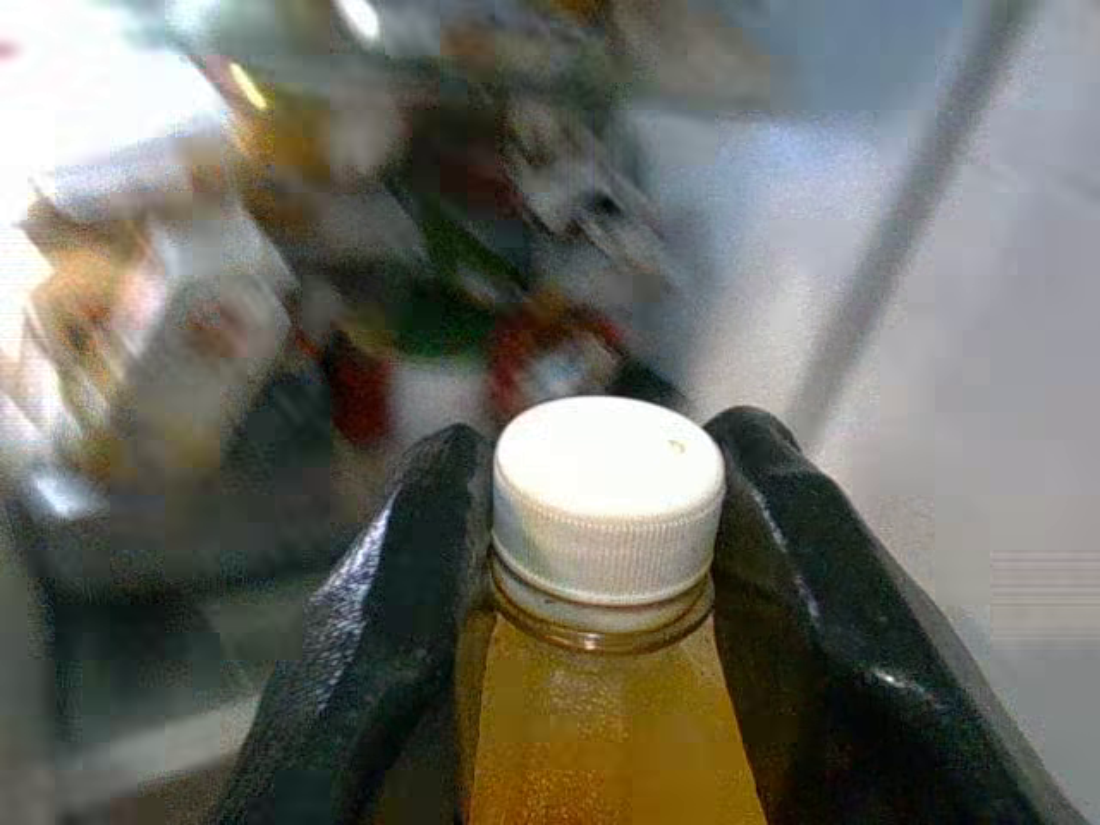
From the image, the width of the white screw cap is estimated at 0.025 metres.
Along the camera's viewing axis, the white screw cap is 0.074 metres out.
